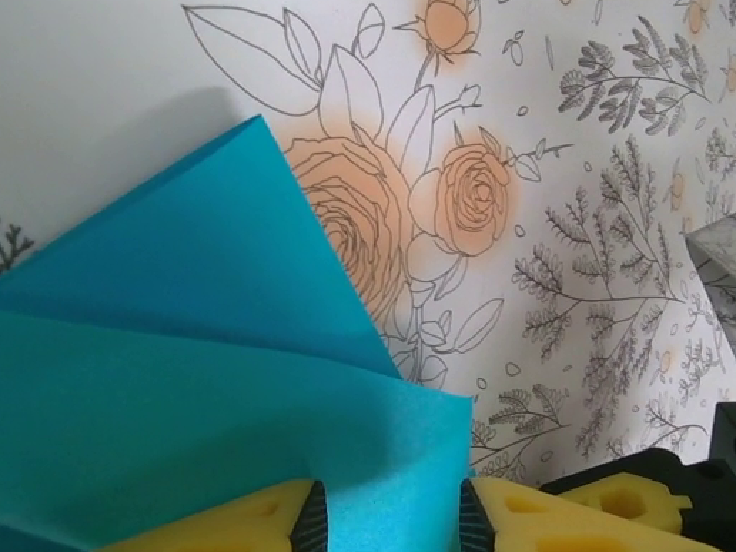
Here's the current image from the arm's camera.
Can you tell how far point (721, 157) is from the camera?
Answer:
9.2 inches
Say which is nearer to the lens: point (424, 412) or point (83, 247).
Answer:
Point (83, 247)
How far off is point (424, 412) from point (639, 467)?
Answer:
2.9 inches
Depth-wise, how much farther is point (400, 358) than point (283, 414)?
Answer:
1.5 inches
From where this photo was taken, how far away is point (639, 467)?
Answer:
5.4 inches
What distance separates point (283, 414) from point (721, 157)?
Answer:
9.3 inches
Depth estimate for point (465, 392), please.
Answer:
5.3 inches
